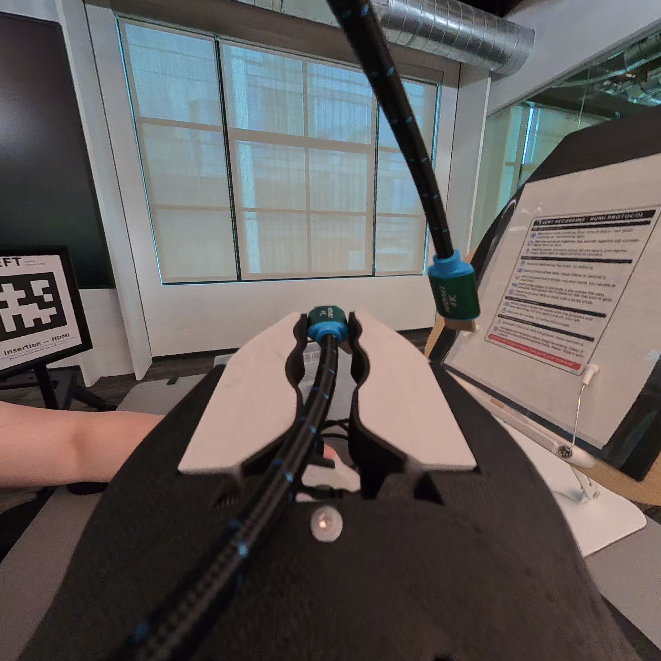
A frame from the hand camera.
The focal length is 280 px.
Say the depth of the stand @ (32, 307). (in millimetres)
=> about 715 mm
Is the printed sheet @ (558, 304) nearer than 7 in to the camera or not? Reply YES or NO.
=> NO
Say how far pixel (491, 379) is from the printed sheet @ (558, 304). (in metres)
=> about 0.120 m
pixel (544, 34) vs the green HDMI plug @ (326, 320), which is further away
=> pixel (544, 34)
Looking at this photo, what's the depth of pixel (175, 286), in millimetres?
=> about 2645 mm
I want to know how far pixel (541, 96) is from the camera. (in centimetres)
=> about 330.6 cm
